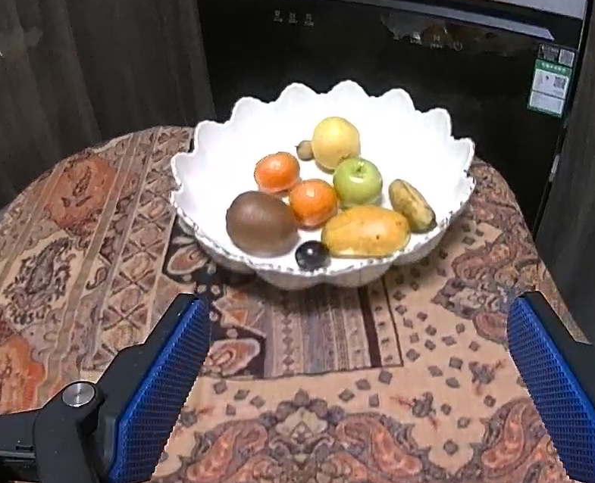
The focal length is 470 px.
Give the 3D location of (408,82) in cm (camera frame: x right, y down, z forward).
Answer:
(14.4, -20.8, 57.5)

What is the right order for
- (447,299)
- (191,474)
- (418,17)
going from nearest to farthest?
(191,474) < (447,299) < (418,17)

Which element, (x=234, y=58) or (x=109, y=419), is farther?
(x=234, y=58)

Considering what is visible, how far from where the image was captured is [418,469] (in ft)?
0.908

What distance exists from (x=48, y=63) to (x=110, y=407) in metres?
0.652

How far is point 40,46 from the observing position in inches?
21.58

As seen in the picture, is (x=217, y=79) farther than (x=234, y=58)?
Yes

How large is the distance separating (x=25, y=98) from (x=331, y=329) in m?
0.531

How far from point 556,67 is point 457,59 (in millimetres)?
124

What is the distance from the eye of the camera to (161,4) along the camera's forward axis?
0.691 m

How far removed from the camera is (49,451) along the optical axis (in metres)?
0.067

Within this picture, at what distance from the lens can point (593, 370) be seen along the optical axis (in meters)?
0.080

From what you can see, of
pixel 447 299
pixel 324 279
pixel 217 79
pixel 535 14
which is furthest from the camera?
pixel 217 79

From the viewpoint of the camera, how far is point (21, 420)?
3.02 inches

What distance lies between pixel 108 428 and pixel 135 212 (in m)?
0.451

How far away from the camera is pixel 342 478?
280 millimetres

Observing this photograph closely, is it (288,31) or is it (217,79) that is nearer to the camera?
(288,31)

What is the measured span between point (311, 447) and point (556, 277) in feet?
1.692

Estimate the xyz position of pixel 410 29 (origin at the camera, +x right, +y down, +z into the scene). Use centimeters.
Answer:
(13.7, -26.1, 52.3)

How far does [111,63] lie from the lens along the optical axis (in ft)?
2.189

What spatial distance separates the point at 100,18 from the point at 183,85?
0.752 feet

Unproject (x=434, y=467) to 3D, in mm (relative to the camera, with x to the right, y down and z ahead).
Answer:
(85, 153, 276)

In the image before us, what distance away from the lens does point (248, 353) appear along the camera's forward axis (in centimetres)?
36.1
